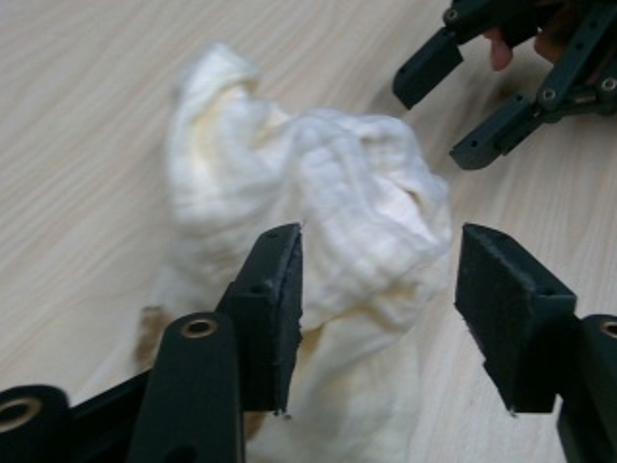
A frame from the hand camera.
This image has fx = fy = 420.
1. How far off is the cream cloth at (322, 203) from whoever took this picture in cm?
14 cm.
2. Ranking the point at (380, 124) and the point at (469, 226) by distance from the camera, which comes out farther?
The point at (380, 124).
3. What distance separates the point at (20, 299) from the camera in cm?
18 cm.
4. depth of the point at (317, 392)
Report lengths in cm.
14 cm.
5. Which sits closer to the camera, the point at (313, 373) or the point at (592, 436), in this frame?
The point at (592, 436).
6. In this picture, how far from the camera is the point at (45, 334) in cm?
17 cm.
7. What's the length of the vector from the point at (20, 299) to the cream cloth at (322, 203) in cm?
13 cm.
